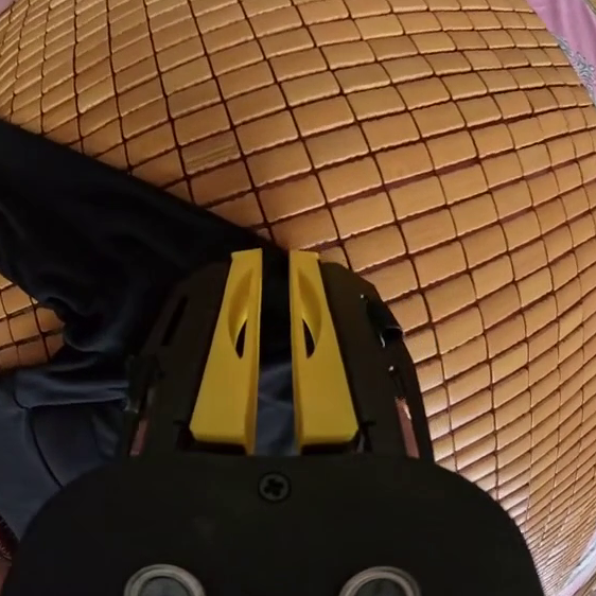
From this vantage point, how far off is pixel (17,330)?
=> It's about 0.204 meters away.
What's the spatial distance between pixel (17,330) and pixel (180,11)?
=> 0.344 meters or so.
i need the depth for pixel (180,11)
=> Looks like 0.178 meters.
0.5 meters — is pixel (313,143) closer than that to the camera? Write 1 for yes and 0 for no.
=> 1
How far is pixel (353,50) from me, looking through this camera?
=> Around 0.189 meters.
